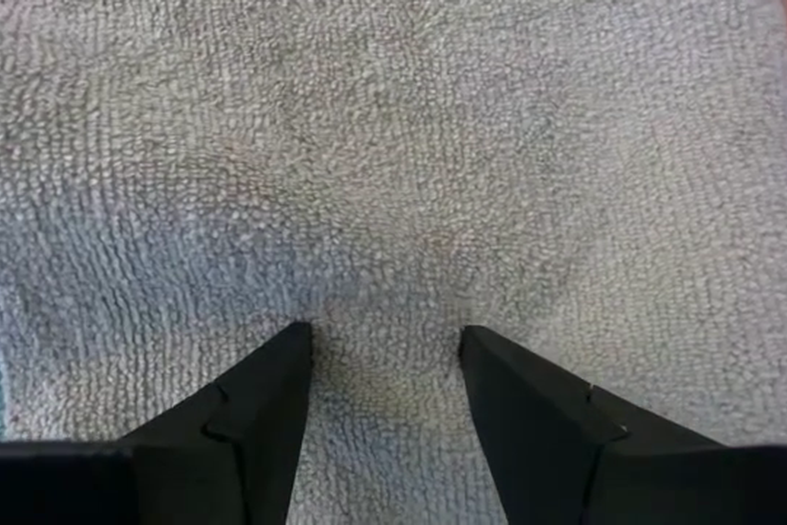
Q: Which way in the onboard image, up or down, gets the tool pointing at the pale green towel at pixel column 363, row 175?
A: up
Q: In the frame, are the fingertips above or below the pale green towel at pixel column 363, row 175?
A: below
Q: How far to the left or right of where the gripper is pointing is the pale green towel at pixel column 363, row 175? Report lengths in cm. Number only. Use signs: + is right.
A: -0.7
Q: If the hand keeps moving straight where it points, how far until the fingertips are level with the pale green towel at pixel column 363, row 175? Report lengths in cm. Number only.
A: 1.1
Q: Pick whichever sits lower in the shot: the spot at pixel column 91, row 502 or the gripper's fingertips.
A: the spot at pixel column 91, row 502
